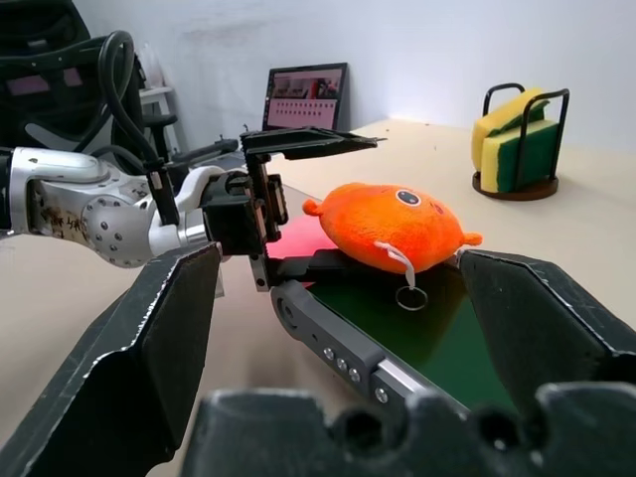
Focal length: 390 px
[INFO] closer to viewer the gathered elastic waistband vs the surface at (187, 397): not in this picture
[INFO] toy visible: yes
